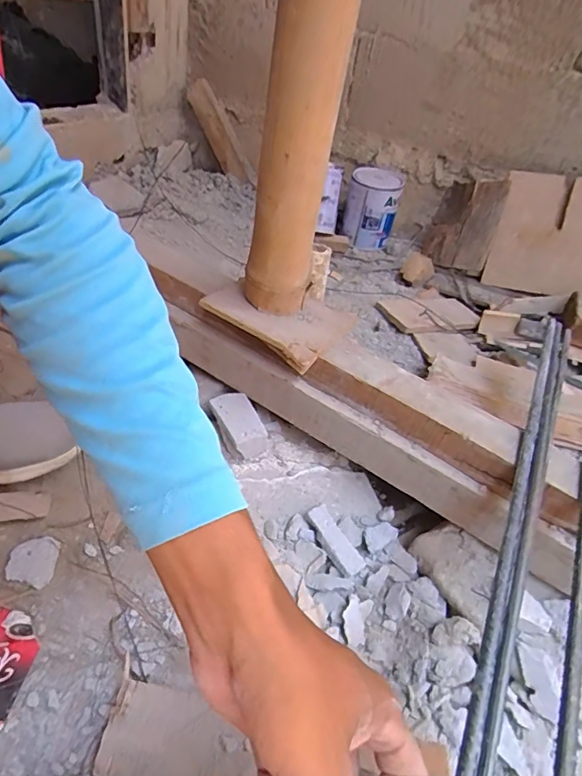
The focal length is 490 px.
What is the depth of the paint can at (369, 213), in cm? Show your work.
Edge pixels: (381, 168), (358, 249)
Actual size ≈ 17.0 cm
Size in pixels = √((381 - 358)² + (249 - 168)²) = 84 px
Distance = focal length · actual size / size in pixels = 490 · 17.0 / 84 = 99.2 cm
